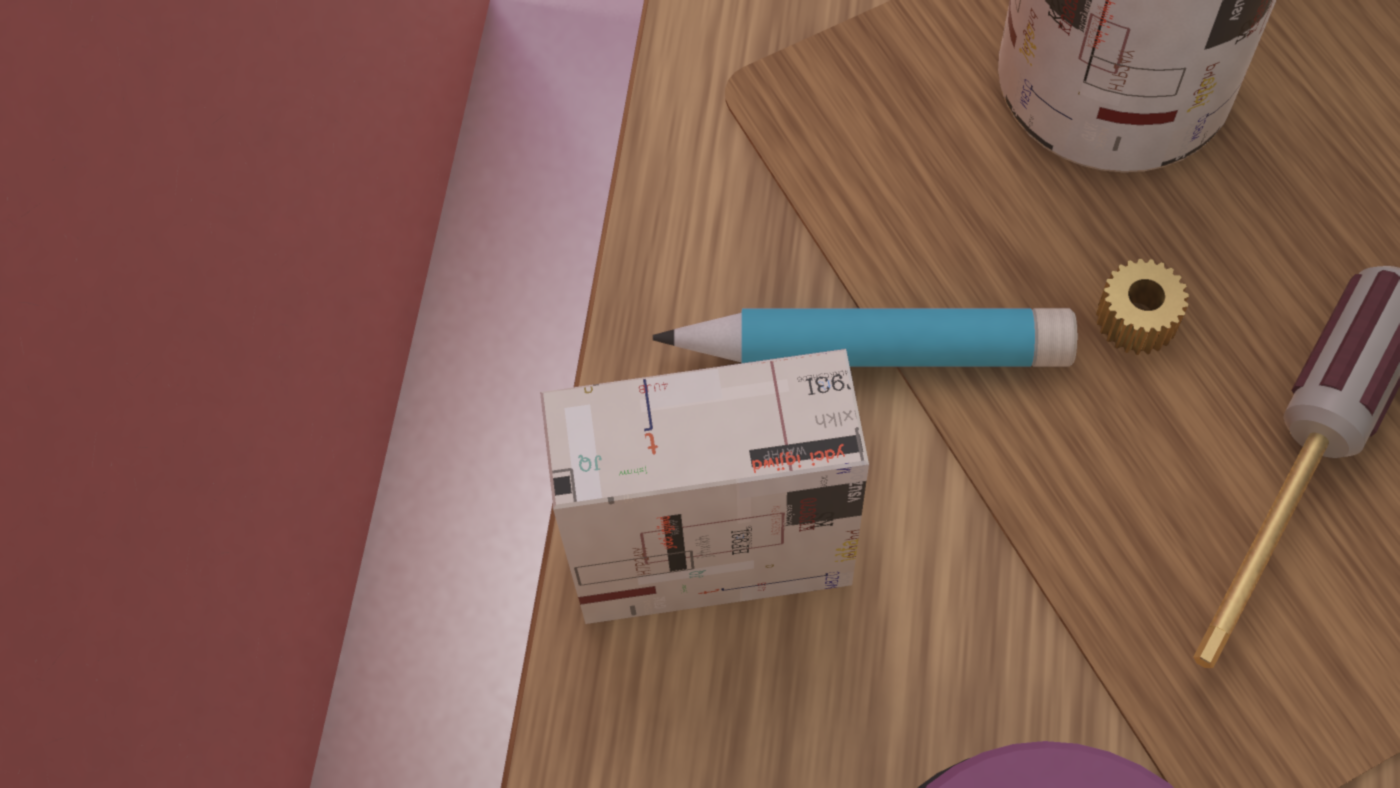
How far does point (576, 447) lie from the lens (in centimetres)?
41.8

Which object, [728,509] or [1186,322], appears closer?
[728,509]

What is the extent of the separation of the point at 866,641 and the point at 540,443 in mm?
732

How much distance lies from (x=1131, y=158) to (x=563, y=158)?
807mm

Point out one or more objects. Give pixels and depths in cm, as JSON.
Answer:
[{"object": "marker", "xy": [890, 336], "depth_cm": 50.5}, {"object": "box", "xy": [708, 484], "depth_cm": 41.4}]

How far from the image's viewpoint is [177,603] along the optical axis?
84.5cm

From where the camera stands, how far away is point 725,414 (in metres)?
0.42

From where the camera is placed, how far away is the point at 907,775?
46.9 centimetres

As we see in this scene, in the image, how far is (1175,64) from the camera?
491mm

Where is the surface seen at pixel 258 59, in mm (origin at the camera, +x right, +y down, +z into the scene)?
(-219, -166, 876)

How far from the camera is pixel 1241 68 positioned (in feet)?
1.68

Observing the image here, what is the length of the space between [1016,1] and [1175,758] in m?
0.22

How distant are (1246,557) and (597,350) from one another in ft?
0.64

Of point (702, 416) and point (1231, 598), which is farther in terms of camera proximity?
point (1231, 598)

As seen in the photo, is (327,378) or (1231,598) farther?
(327,378)

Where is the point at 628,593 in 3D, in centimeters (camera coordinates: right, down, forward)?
(-1.9, 5.3, 47.2)

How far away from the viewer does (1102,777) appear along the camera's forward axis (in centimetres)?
36.3

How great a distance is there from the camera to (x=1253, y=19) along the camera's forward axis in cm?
48.6
